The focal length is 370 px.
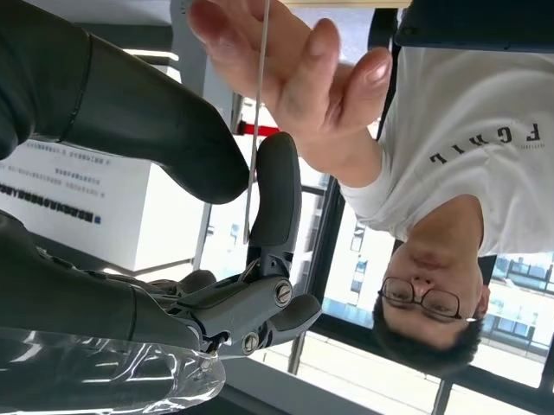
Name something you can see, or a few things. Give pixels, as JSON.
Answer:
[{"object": "ID card", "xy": [259, 92]}]

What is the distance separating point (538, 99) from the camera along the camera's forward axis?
65.2 centimetres

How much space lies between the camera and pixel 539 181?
66.0 cm

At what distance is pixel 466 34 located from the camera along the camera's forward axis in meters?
0.369

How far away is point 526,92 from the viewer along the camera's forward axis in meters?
0.654

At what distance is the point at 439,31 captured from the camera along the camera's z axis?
0.376 m

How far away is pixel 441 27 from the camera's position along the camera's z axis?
0.378 m

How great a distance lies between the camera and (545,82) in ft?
2.129
